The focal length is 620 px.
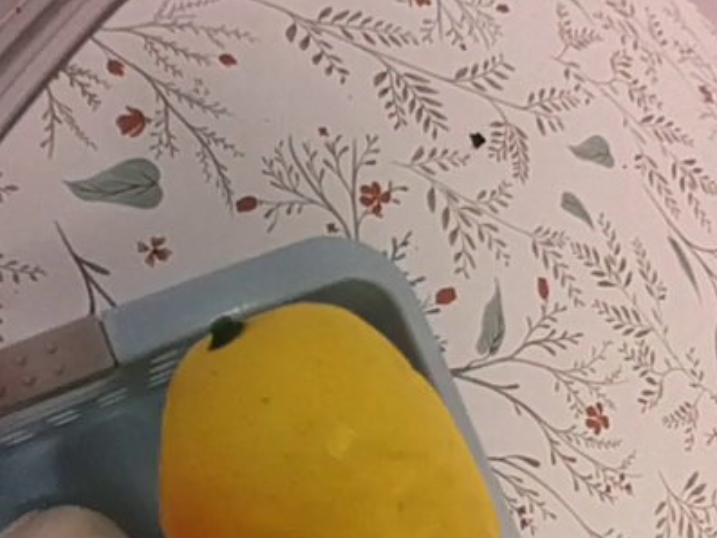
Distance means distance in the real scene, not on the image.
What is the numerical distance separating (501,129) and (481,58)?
0.125ft

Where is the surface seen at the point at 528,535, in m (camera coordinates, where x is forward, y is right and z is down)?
(0.229, 0.070, 0.108)

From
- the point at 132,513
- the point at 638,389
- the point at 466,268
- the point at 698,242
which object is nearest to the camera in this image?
the point at 132,513

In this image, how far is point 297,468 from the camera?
0.242ft

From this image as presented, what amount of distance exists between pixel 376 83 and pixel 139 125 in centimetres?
10.1

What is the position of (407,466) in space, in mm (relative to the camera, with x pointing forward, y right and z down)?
(78, 6, 26)

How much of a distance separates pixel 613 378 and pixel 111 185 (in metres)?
0.228

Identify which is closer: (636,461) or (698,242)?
(636,461)

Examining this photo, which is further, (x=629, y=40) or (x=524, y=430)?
(x=629, y=40)

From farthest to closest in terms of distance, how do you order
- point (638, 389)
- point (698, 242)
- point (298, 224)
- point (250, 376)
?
1. point (698, 242)
2. point (638, 389)
3. point (298, 224)
4. point (250, 376)

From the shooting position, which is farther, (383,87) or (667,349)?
(667,349)

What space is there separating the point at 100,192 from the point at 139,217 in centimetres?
1.7

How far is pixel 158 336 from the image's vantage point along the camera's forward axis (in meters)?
0.122

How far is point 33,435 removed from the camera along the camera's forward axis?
171mm

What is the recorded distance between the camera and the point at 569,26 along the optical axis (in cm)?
31.9

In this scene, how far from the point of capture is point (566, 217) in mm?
278

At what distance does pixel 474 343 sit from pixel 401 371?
158mm

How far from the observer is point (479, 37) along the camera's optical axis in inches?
11.31

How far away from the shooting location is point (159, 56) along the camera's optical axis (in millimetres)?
220

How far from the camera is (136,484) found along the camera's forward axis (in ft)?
0.593

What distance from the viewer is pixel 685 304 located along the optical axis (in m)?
0.299

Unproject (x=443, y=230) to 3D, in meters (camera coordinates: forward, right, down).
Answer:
(0.249, 0.035, -0.016)
